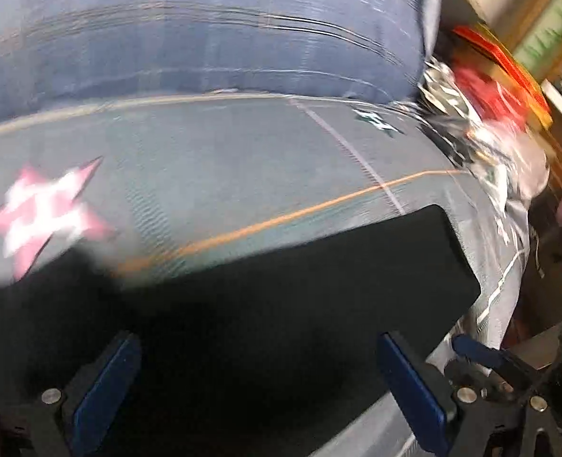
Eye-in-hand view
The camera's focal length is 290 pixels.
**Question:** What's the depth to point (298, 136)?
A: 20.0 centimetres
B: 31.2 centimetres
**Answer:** B

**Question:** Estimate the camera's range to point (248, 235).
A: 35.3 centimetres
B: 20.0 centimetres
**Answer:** B

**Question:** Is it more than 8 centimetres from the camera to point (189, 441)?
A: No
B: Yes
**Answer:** B

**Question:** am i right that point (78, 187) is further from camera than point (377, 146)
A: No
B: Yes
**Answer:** A

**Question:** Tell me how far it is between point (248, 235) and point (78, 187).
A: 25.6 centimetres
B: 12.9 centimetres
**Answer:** B

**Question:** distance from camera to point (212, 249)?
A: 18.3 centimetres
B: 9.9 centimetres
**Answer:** A

